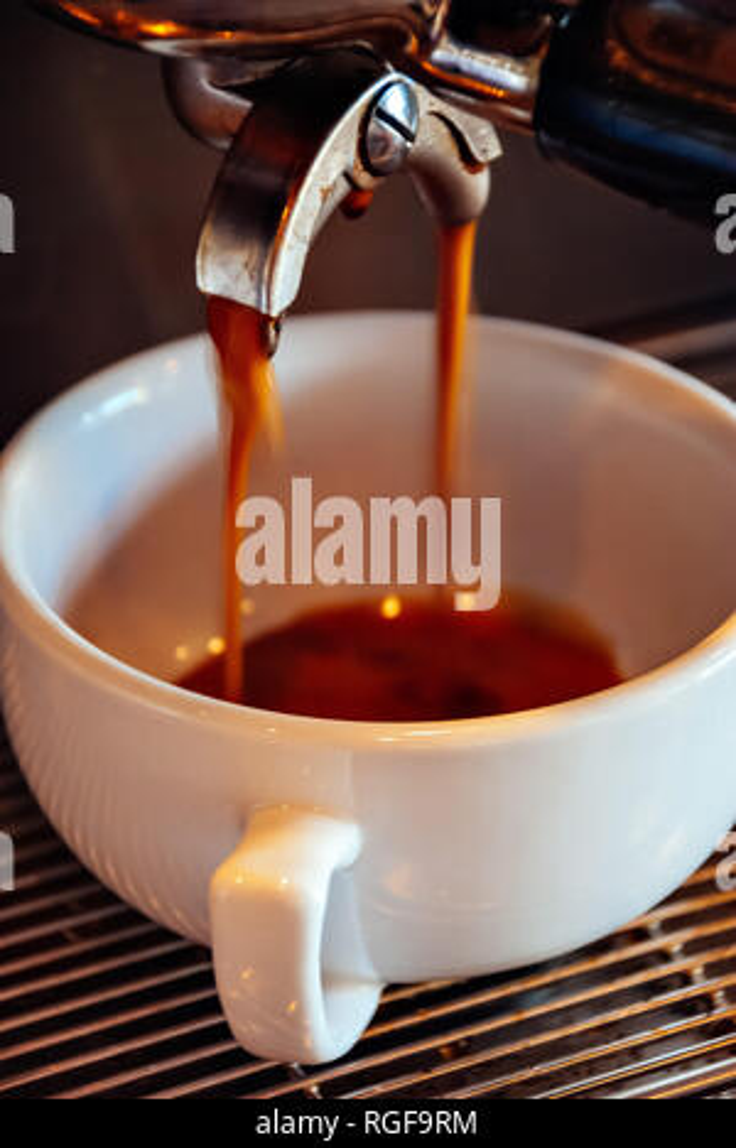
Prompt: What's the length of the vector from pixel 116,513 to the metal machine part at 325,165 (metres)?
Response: roughly 0.096 metres

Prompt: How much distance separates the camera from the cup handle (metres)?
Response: roughly 0.297 metres

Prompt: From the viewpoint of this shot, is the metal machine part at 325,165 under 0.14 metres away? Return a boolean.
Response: false

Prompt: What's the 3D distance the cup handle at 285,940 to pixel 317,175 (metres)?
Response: roughly 0.101 metres

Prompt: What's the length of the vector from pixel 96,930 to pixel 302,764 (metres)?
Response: roughly 0.061 metres

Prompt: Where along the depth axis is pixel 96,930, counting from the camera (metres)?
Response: roughly 0.346 metres

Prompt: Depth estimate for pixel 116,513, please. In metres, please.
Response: roughly 0.384 metres

